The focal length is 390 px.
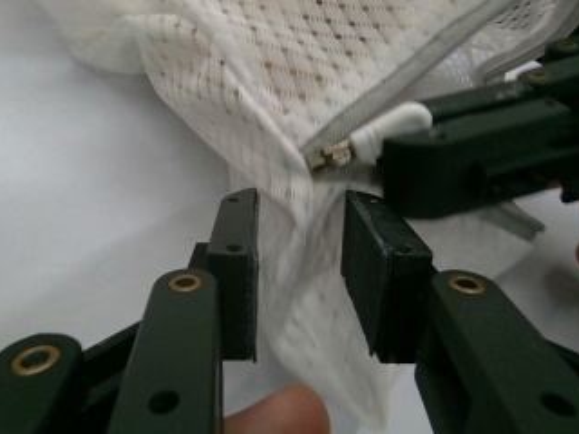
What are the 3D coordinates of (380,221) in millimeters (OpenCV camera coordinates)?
(20, 1, 91)

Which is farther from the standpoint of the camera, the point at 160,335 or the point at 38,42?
the point at 38,42

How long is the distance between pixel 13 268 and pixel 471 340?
0.386ft

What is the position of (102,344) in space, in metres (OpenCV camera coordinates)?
(-0.032, 0.022, 0.065)

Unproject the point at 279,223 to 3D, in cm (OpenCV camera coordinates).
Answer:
(-0.3, 0.2, 9.9)

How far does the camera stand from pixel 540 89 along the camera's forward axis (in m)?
0.101

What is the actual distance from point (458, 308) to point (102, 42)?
0.164 metres

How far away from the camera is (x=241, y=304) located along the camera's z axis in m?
0.076

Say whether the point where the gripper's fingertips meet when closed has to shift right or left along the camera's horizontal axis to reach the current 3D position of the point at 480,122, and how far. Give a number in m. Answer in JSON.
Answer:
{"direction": "right", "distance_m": 0.040}

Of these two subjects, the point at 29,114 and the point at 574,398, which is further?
the point at 29,114

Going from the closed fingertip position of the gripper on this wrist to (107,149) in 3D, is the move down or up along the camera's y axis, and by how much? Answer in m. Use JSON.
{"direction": "up", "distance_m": 0.028}

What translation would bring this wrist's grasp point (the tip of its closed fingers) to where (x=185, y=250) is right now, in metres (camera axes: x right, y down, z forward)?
(-0.038, 0.009, 0.020)

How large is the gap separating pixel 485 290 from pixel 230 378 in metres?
0.075

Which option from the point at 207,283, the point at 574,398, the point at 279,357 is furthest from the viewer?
the point at 279,357

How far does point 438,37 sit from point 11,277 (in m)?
0.138

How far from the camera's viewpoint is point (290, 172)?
10.3 centimetres

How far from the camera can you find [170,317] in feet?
0.200

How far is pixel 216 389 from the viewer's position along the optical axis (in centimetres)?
5.1

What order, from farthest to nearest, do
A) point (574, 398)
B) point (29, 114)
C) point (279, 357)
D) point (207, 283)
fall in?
point (29, 114) > point (279, 357) > point (207, 283) > point (574, 398)

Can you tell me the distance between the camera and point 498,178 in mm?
89

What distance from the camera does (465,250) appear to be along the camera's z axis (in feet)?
0.569

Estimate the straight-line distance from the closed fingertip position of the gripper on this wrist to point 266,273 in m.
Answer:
0.019

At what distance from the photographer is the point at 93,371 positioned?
0.062 metres

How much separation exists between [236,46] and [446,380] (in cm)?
10.2

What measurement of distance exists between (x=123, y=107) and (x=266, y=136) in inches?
3.40

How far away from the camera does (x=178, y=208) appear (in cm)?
14.1

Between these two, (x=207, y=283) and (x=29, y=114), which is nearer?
(x=207, y=283)
